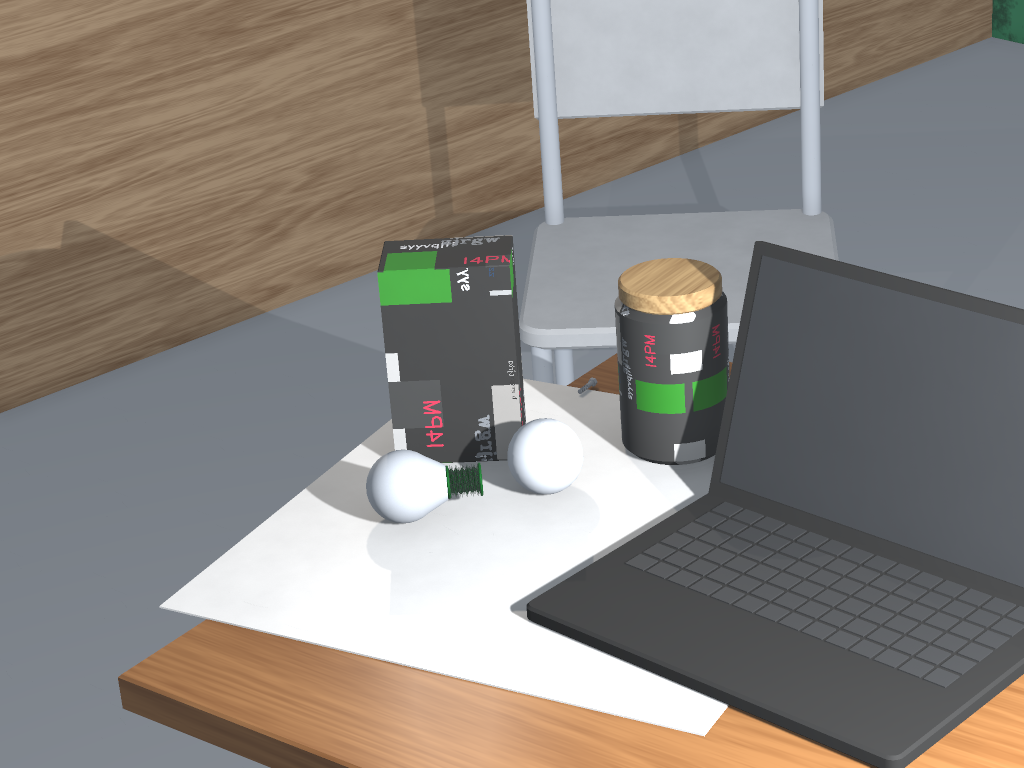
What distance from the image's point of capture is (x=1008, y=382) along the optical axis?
5.203 ft

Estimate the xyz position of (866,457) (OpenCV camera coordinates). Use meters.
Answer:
(0.246, 0.051, 1.662)

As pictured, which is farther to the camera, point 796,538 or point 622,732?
point 796,538

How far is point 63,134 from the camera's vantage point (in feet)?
13.479

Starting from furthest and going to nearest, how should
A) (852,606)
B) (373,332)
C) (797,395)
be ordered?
(373,332) → (797,395) → (852,606)

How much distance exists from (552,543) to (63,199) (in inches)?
101.91

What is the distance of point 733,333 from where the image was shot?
3191mm

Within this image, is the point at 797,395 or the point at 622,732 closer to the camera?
the point at 622,732

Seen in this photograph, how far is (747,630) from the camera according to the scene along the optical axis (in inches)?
62.00

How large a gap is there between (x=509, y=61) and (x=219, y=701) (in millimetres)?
3286

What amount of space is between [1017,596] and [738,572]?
0.188 m

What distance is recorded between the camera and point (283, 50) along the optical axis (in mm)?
4365

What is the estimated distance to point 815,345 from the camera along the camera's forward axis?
1.687 m

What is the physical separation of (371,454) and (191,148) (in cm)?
250.9

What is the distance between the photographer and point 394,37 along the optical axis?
4527mm

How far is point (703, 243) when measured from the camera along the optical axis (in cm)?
345.3

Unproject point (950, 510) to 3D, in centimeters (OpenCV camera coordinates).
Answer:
(29.6, 8.5, 161.9)
